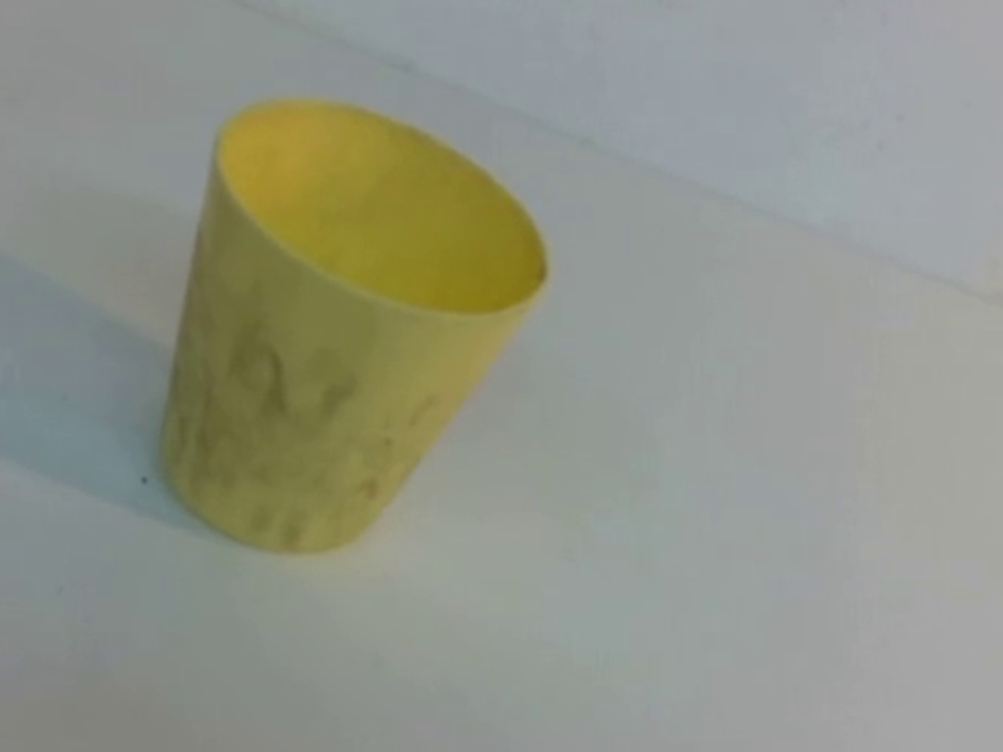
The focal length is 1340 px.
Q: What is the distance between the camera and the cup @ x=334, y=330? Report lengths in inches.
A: 10.7
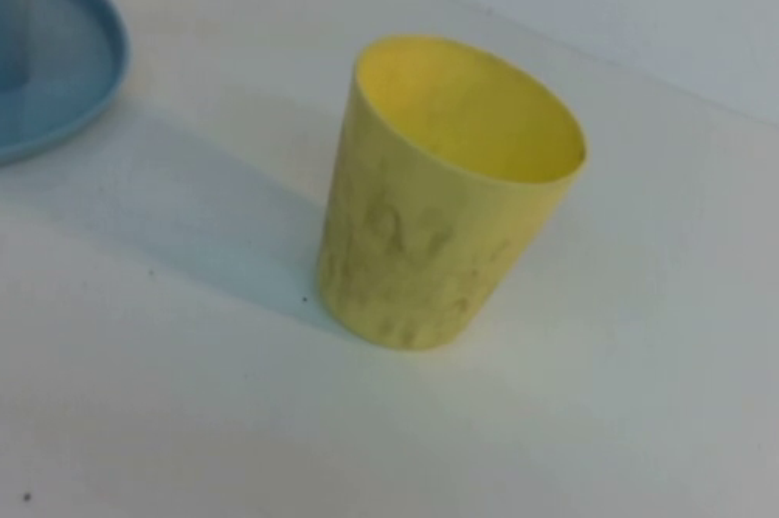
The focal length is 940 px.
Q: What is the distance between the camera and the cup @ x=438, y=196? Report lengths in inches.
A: 10.7
